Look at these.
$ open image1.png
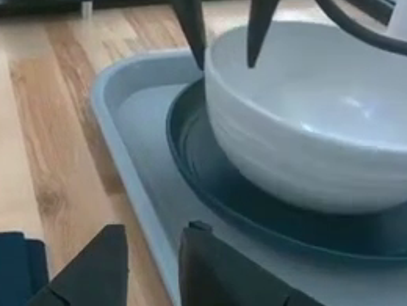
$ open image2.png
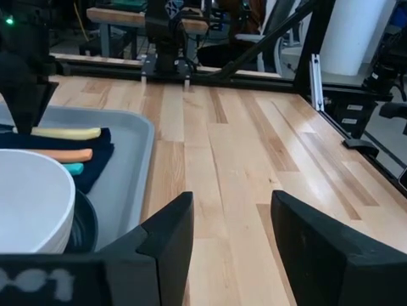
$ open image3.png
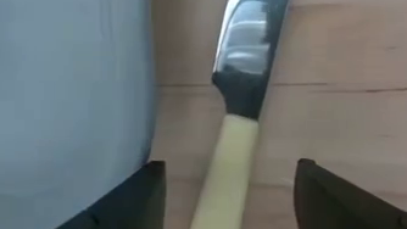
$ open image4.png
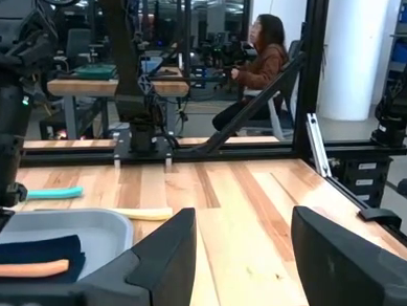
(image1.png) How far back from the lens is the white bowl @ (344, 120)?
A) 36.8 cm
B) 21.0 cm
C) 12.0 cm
A
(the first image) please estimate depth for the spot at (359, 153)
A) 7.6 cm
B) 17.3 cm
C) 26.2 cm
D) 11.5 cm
C
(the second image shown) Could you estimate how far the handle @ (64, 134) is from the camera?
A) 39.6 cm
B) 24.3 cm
A
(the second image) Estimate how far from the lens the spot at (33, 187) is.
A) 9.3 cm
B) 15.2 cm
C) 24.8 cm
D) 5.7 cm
C
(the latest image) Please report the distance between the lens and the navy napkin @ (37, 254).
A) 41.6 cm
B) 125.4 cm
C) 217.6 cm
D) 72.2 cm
A
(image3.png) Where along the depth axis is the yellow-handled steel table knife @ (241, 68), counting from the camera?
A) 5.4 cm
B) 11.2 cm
B
